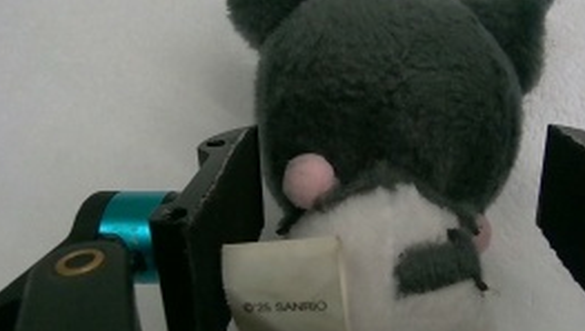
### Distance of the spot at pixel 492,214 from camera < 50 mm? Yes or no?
No

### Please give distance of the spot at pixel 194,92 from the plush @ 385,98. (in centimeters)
roughly 9.3 cm

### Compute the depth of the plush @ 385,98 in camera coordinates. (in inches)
Its depth is about 2.8 in.

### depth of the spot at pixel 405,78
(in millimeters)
Roughly 72 mm from the viewpoint.

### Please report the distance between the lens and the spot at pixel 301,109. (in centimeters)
It's roughly 7.6 cm from the lens.

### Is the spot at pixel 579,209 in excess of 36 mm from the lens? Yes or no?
Yes

